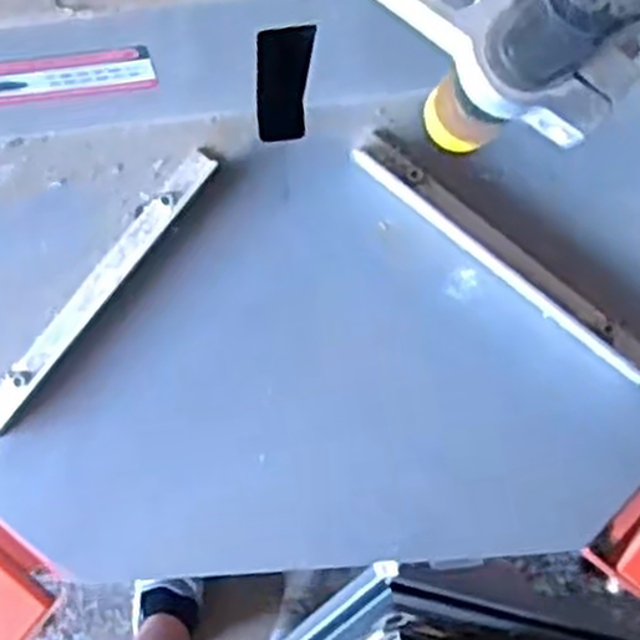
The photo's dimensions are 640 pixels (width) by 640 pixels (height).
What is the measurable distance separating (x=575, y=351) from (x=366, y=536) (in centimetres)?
17.3

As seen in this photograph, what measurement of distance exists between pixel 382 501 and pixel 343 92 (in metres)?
0.263

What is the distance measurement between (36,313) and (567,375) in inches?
13.31

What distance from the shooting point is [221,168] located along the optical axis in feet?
2.005

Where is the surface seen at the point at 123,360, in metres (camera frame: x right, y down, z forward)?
(-0.127, 0.026, 0.603)

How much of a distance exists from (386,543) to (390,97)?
0.932ft

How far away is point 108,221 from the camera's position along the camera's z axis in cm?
60.9

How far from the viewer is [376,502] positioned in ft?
2.040

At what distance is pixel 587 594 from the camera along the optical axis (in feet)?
2.089

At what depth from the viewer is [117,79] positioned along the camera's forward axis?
0.505 metres

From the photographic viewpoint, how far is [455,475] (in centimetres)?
62.7

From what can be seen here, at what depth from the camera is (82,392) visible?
603 mm

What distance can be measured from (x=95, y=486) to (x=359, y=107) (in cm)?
29.9

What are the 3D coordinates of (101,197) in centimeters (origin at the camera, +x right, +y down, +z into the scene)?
(-14.3, -8.0, 60.9)

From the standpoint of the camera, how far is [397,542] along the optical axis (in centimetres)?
61.9

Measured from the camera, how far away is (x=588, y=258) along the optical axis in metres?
0.623

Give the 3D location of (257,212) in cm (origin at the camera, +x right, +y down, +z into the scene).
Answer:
(-4.2, -6.9, 61.0)
